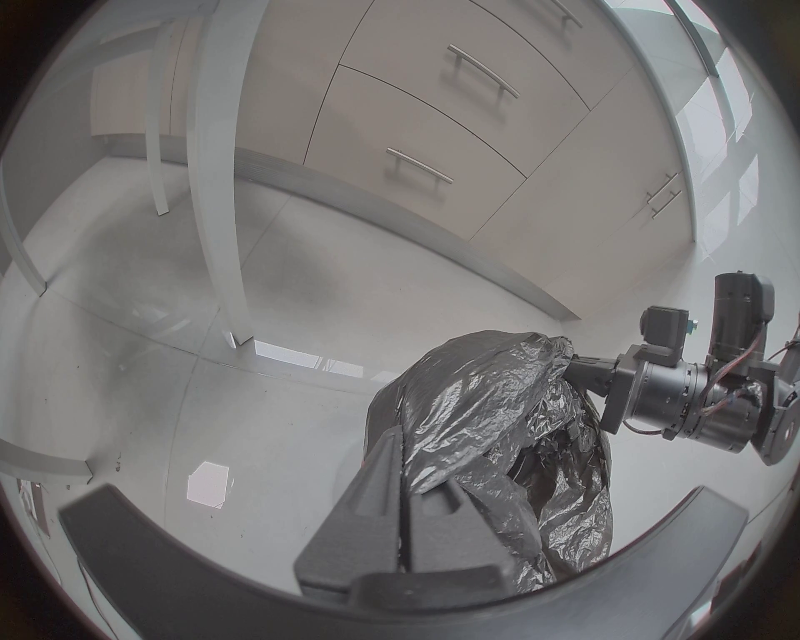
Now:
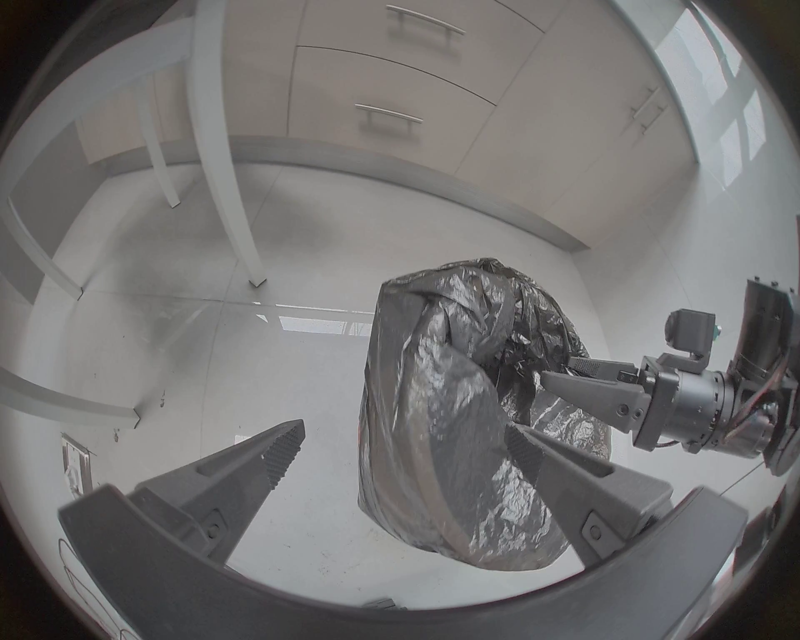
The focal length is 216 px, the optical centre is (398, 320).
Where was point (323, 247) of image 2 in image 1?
[324, 304]
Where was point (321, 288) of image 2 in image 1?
[316, 357]
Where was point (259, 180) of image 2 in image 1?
[261, 205]
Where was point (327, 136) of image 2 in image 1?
[347, 175]
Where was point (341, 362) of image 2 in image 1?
[335, 452]
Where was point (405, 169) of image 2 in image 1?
[420, 225]
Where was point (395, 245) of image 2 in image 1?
[402, 311]
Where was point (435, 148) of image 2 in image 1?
[457, 211]
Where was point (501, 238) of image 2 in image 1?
[501, 307]
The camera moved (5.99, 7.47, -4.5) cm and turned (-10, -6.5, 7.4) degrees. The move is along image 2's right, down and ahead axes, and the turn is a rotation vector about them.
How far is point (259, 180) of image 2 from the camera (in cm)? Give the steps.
Same point in image 1: (261, 205)
Lens distortion: too large to triangulate
Depth ≈ 45.6 cm
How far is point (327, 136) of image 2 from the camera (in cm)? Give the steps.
Same point in image 1: (347, 175)
Lens distortion: too large to triangulate
Depth ≈ 41.2 cm
